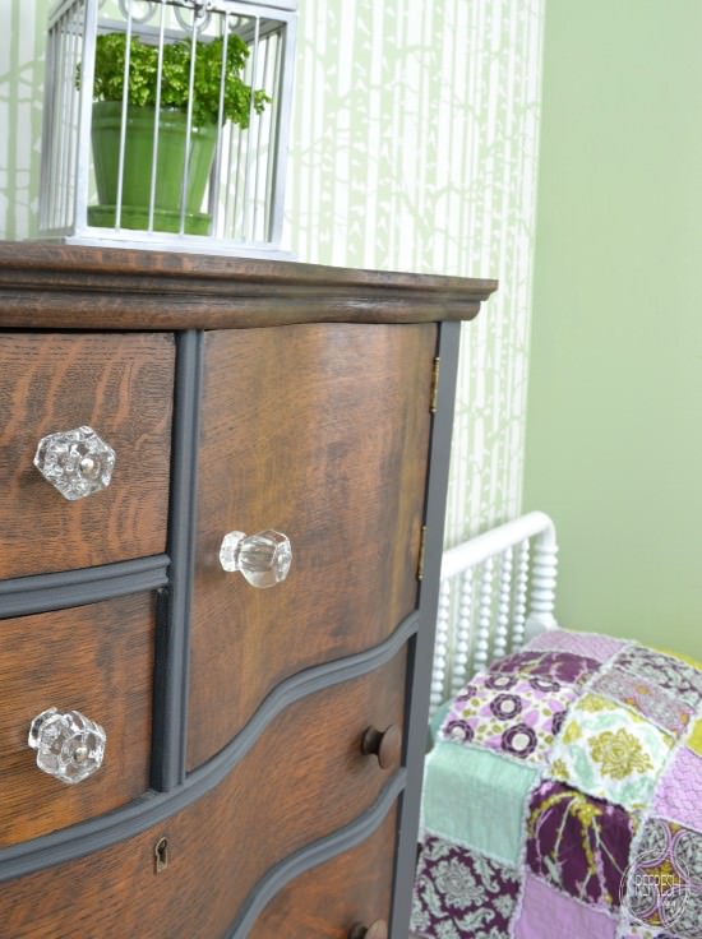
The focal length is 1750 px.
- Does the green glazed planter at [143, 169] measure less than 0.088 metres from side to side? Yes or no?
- no
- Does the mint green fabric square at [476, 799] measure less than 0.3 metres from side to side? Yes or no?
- yes
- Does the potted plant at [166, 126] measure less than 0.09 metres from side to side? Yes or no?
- no
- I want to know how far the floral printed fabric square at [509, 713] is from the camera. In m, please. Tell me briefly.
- The distance from the camera to the floral printed fabric square at [509, 713] is 2.27 metres.
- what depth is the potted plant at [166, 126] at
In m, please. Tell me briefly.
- The potted plant at [166, 126] appears at a camera distance of 1.39 metres.
